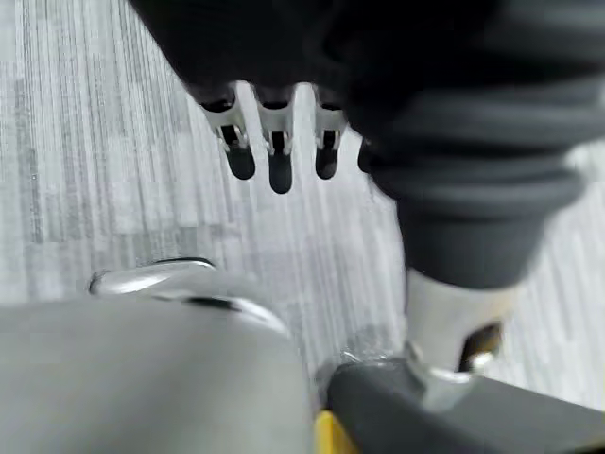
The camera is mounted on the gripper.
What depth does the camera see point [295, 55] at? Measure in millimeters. 61 millimeters.
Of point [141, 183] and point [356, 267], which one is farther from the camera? It would be point [356, 267].
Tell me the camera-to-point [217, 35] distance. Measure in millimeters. 61 millimeters from the camera.
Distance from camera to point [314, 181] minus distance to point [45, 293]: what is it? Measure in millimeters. Roughly 174 millimeters farther from the camera.
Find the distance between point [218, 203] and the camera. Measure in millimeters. Maybe 524 millimeters.
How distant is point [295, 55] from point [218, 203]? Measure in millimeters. Roughly 492 millimeters.
